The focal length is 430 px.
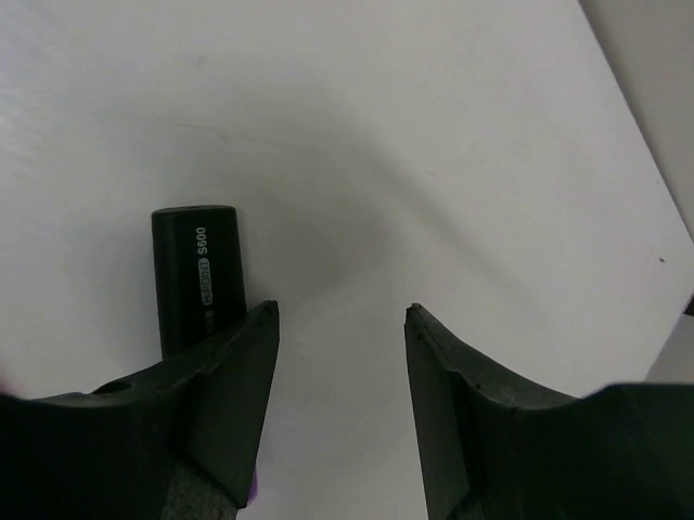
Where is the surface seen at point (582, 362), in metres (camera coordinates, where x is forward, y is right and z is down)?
(0.257, 0.138, 0.064)

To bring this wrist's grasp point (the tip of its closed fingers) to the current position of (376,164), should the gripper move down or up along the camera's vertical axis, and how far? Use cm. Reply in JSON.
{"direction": "up", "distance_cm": 5.2}

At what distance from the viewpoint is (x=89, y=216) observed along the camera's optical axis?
113mm

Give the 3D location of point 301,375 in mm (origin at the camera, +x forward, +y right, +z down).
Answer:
(160, -20, 44)

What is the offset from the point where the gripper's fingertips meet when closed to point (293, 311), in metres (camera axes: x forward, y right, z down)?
(0.002, -0.017, 0.000)

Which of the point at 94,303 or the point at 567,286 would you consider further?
the point at 567,286

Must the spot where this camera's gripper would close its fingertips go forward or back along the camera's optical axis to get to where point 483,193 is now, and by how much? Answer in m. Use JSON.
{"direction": "forward", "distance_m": 0.032}

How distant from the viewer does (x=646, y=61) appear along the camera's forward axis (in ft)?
0.664

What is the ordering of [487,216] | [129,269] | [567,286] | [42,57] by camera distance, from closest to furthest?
[42,57] < [129,269] < [487,216] < [567,286]

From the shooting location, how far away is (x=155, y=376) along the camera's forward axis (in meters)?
0.083

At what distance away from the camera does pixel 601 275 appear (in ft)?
0.794

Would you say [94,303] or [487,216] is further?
[487,216]

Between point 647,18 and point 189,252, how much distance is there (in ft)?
0.700

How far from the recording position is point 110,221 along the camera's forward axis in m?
0.116

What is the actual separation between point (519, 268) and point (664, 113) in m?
0.119

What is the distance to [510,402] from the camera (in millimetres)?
64

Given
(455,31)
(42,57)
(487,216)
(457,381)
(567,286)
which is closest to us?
(457,381)

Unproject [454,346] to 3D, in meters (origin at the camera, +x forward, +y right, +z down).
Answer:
(0.102, 0.024, 0.021)

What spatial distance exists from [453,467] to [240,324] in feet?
0.227

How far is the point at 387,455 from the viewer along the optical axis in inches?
7.62

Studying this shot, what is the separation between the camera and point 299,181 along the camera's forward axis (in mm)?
140

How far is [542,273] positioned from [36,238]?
0.679ft

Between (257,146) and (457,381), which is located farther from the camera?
(257,146)

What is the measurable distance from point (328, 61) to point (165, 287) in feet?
0.278

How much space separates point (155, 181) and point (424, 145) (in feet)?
0.309

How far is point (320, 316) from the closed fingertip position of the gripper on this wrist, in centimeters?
1.1

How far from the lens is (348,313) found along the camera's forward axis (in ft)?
0.534
